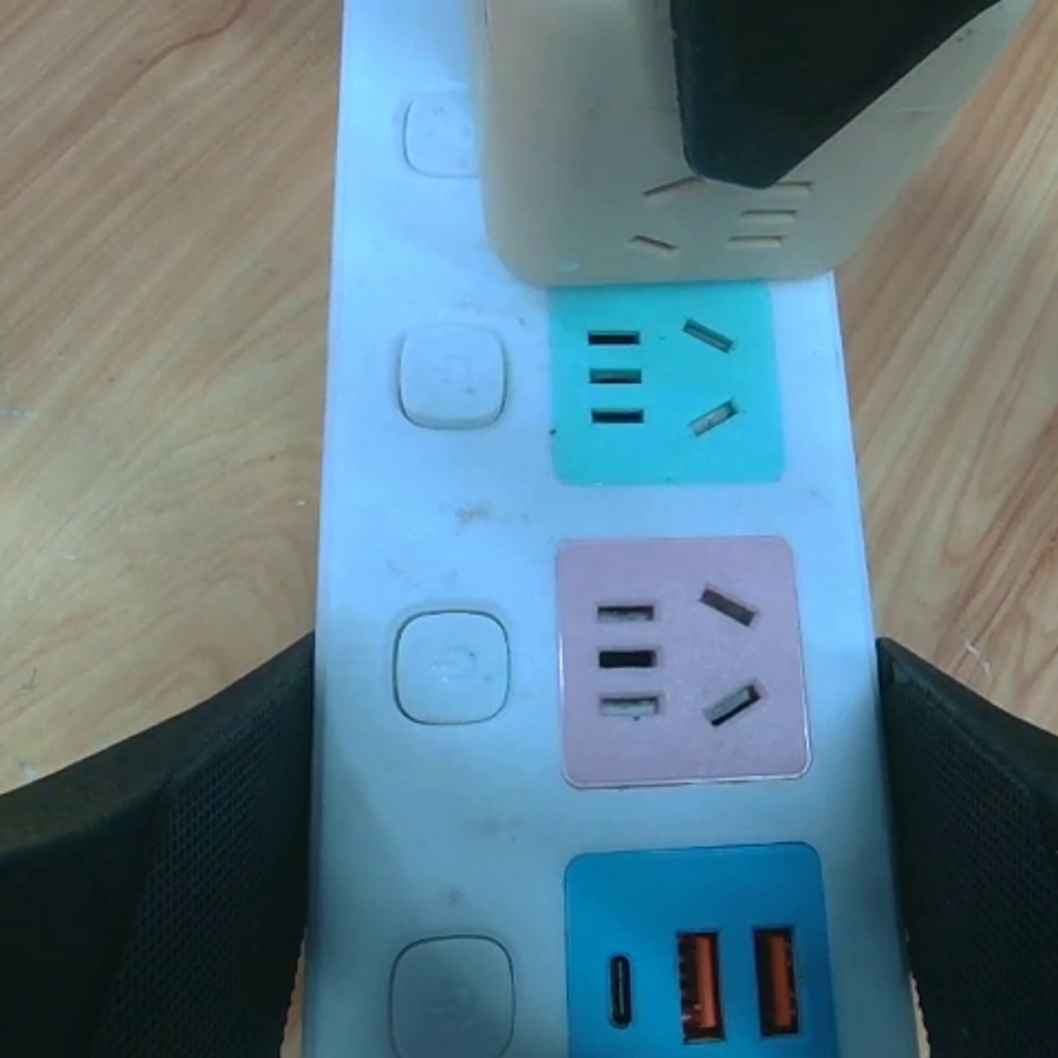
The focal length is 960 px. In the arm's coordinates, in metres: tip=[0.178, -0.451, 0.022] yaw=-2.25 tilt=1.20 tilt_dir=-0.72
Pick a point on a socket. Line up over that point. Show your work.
Socket: at (675, 607)
Going straight down, the gripper lands at: (614, 657)
Gap right in the image ~ 0.007 m
Gap up in the image ~ 0.003 m
Image right, in the arm's axes = (cos(yaw), sin(yaw)) = (cos(-2.25), sin(-2.25)) = (-0.628, -0.778)
Image up, in the arm's axes = (-sin(yaw), cos(yaw)) = (0.778, -0.628)
Move = gap right * image right + gap up * image up = 0.007 * (-0.628, -0.778) + 0.003 * (0.778, -0.628) = (-0.002, -0.007) m
New position = tip + move = (0.178, -0.451) + (-0.002, -0.007) = (0.176, -0.458) m
Length of the move = sqrt((-0.002)**2 + (-0.007)**2) = 0.007 m
Lined up already (within 0.02 m)? 0.007 < 0.02, so yes
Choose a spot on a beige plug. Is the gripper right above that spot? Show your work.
Beige plug: at (605, 214)
Going straight down, the gripper lands at: (614, 657)
Gap right in the image ~ -0.006 m
Gap up in the image ~ 0.049 m
Image right, in the arm's axes = (cos(yaw), sin(yaw)) = (cos(-2.25), sin(-2.25)) = (-0.628, -0.778)
Image up, in the arm's axes = (-sin(yaw), cos(yaw)) = (0.778, -0.628)
Move = gap right * image right + gap up * image up = -0.006 * (-0.628, -0.778) + 0.049 * (0.778, -0.628) = (0.042, -0.026) m
New position = tip + move = (0.178, -0.451) + (0.042, -0.026) = (0.220, -0.477) m
Length of the move = sqrt(0.042**2 + (-0.026)**2) = 0.049 m
Lined up (within 0.02 m)? 0.049 >= 0.02, so no
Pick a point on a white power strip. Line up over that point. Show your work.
White power strip: at (585, 699)
Going straight down, the gripper lands at: (614, 657)
Gap right in the image ~ -0.005 m
Gap up in the image ~ -0.009 m
Image right, in the arm's axes = (cos(yaw), sin(yaw)) = (cos(-2.25), sin(-2.25)) = (-0.628, -0.778)
Image up, in the arm's axes = (-sin(yaw), cos(yaw)) = (0.778, -0.628)
Move = gap right * image right + gap up * image up = -0.005 * (-0.628, -0.778) + (-0.009) * (0.778, -0.628) = (-0.004, 0.010) m
New position = tip + move = (0.178, -0.451) + (-0.004, 0.010) = (0.174, -0.441) m
Length of the move = sqrt((-0.004)**2 + 0.010**2) = 0.011 m
Lined up already (within 0.02 m)? 0.011 < 0.02, so yes
